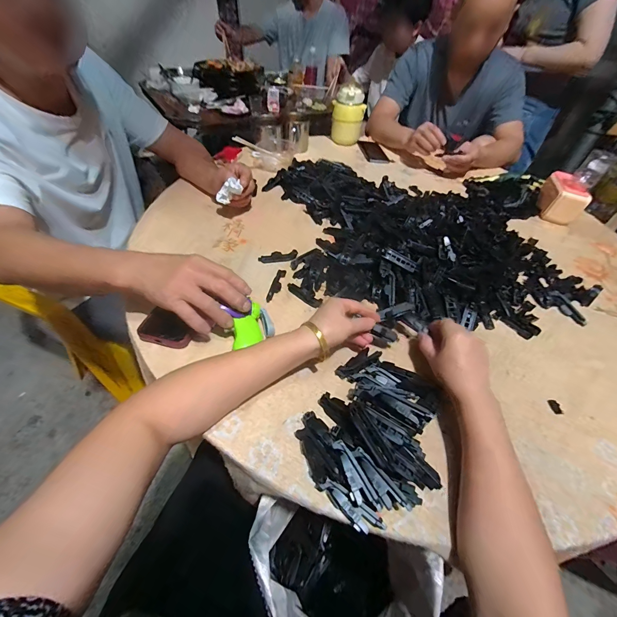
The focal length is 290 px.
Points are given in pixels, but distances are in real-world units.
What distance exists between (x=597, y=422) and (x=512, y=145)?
88.0cm

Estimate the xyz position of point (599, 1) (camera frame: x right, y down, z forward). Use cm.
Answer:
(86.0, -90.9, 86.7)

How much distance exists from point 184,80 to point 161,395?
5.638ft

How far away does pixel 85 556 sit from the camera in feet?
0.71

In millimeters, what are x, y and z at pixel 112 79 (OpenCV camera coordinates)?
(-425, -498, 637)

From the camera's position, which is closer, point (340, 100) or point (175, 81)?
point (340, 100)

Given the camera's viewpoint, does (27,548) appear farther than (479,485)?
No

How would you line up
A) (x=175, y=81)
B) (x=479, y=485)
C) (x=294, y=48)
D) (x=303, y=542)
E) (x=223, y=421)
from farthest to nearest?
(x=294, y=48), (x=175, y=81), (x=303, y=542), (x=223, y=421), (x=479, y=485)

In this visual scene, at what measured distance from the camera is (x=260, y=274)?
0.53m

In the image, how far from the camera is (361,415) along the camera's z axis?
32.8 cm

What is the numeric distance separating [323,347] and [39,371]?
1.29 meters

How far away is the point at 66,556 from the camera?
0.21 metres

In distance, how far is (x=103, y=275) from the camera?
0.39 m

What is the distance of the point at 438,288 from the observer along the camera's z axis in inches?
19.36

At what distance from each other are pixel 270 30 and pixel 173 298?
2.06m

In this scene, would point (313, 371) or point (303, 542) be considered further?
point (303, 542)

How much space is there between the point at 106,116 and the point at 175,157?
155 mm

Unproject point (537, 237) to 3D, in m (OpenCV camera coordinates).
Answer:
(0.520, -0.161, 0.664)

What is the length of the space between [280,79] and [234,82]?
0.36 metres

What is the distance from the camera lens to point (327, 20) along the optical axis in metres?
1.57

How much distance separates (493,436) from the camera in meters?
0.32

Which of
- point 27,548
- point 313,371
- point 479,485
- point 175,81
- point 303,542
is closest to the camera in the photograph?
point 27,548

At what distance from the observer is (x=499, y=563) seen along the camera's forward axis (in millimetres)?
264
